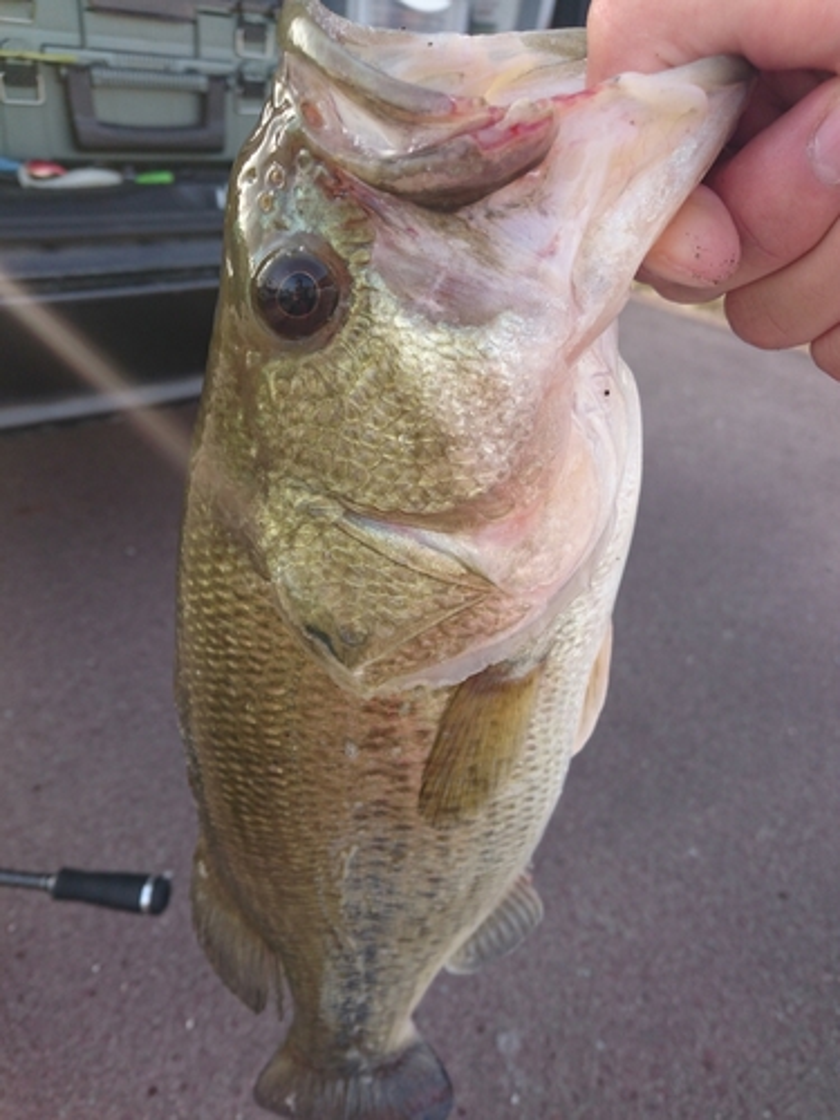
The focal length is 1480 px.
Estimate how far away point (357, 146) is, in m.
0.617
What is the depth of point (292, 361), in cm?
66.9
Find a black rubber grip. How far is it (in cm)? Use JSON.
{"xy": [113, 890], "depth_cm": 96.3}
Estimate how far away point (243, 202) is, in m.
0.660
